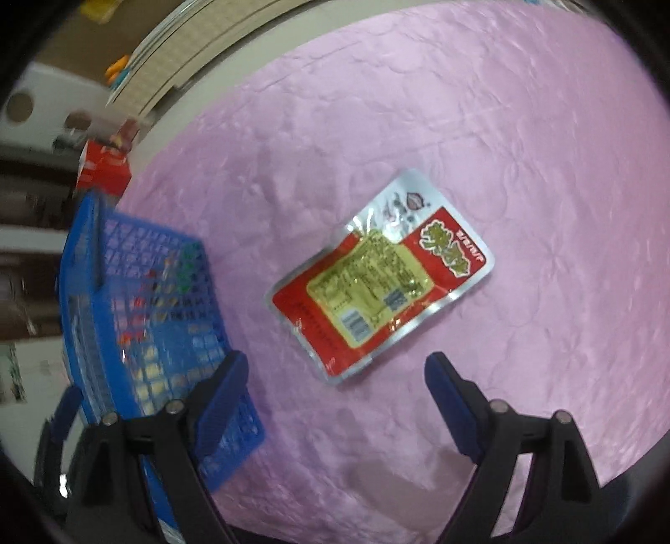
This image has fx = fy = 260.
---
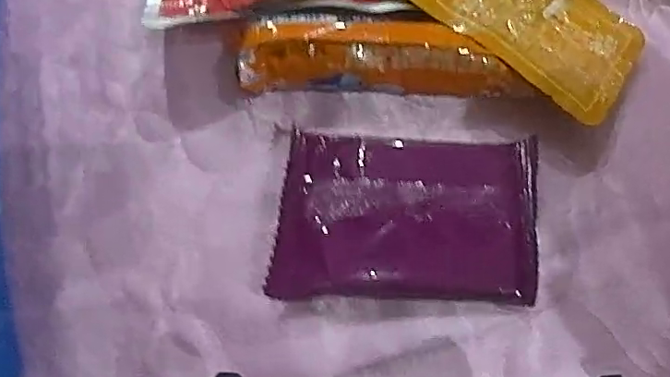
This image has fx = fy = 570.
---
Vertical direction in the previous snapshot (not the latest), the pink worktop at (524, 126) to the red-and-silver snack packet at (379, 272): down.
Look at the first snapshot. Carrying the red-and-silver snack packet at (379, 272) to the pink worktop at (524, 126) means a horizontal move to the right in the frame.
